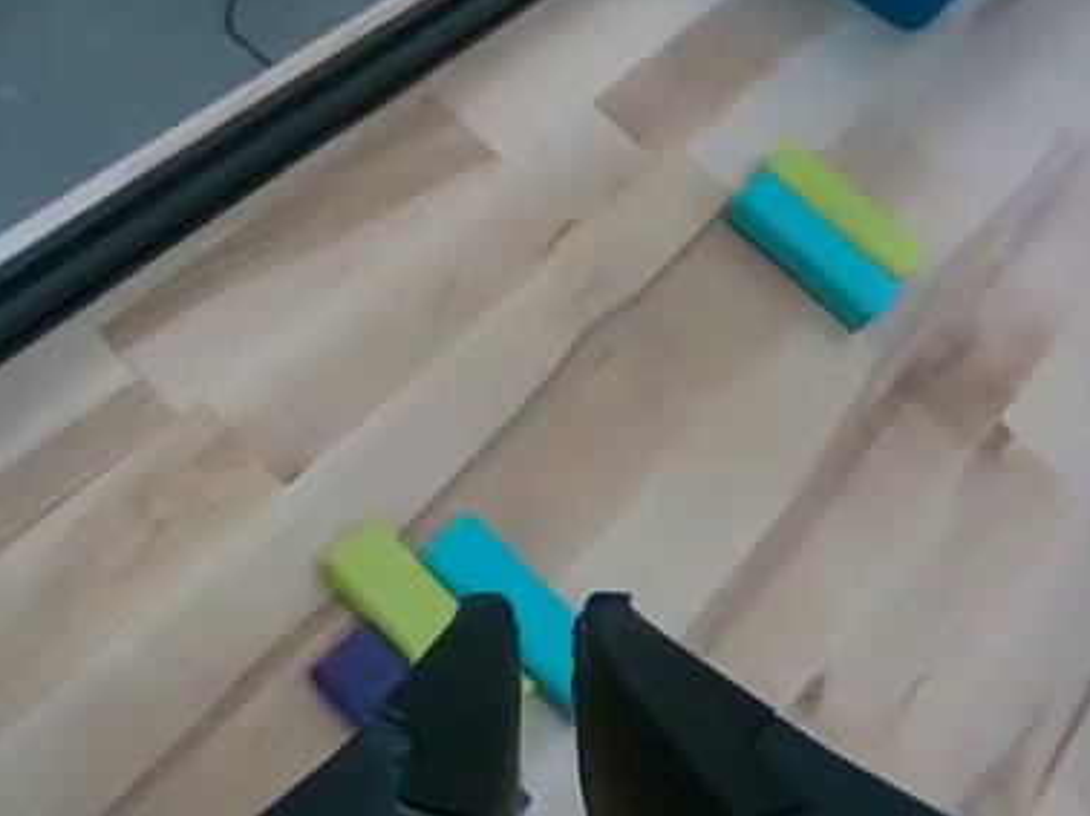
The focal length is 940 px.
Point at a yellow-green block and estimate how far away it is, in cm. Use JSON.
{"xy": [863, 220], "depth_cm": 39.4}
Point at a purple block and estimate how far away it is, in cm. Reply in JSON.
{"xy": [361, 667], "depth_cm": 28.8}
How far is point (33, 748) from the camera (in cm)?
27.5
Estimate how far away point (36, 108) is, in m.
1.332
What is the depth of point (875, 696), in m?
0.331
